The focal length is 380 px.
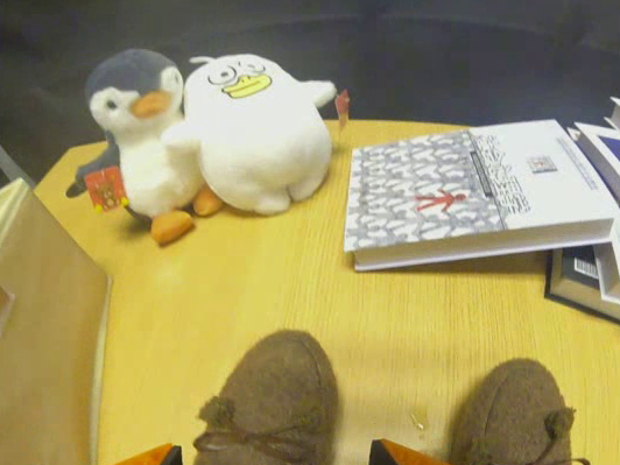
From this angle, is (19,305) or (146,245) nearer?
(19,305)

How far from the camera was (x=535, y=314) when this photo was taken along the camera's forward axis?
0.986 feet

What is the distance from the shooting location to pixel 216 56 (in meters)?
0.566

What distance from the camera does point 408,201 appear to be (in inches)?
13.70

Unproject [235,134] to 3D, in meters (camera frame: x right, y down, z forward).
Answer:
(-0.067, -0.108, 0.348)

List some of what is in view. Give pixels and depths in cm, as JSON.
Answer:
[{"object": "round wooden table", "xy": [276, 286], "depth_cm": 35.5}, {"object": "penguin plush", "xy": [141, 139], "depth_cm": 34.7}, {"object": "white duck plush", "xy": [258, 132], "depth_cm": 35.0}]

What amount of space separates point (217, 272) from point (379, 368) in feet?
0.634

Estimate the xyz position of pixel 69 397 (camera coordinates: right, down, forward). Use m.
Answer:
(-0.196, 0.147, 0.238)

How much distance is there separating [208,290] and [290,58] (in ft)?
1.463

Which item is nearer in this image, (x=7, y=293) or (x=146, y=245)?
(x=7, y=293)

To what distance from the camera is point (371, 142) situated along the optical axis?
20.86 inches

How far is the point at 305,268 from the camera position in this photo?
368 mm

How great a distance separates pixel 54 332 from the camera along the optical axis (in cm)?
25.1

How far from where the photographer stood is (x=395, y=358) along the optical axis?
28.7 centimetres

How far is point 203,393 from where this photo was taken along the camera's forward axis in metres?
0.275

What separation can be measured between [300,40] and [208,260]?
0.424m

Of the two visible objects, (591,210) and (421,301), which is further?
(421,301)

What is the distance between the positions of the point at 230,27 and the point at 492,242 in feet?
1.723
